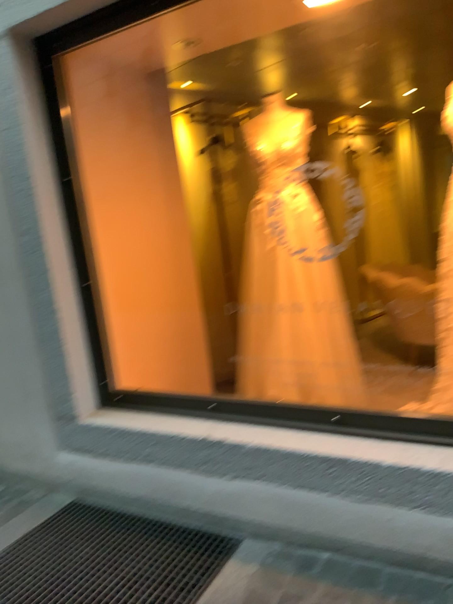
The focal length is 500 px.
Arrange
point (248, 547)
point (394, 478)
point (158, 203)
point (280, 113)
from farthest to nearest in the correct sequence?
1. point (158, 203)
2. point (280, 113)
3. point (248, 547)
4. point (394, 478)

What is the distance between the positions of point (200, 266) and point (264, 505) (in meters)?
2.04

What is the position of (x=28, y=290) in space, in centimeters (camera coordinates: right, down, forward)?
(-92, -2, 234)

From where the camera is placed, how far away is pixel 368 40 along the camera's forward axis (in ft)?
10.2

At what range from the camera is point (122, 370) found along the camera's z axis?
2543 mm

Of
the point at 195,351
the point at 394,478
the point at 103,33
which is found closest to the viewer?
the point at 394,478

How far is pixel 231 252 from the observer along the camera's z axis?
378cm

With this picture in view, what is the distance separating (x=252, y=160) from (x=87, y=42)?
38.4 inches

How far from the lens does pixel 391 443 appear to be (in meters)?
1.63

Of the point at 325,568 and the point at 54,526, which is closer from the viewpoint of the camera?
the point at 325,568

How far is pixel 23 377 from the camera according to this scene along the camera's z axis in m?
2.47

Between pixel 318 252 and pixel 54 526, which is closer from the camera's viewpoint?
pixel 54 526

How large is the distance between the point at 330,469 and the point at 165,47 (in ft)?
6.39

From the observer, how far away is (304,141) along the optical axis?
2.66m

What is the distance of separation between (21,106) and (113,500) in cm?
178

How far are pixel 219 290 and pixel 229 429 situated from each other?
1858 mm

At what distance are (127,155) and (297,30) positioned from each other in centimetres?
130

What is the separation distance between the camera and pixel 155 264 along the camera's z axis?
277cm

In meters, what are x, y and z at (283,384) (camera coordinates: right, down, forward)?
(0.22, 0.35, 1.96)

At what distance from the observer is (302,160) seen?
2.64 metres

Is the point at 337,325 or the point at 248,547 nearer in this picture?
the point at 248,547

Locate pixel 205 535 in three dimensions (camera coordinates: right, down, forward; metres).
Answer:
(-0.08, 0.94, 1.97)

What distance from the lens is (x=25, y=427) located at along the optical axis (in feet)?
8.30
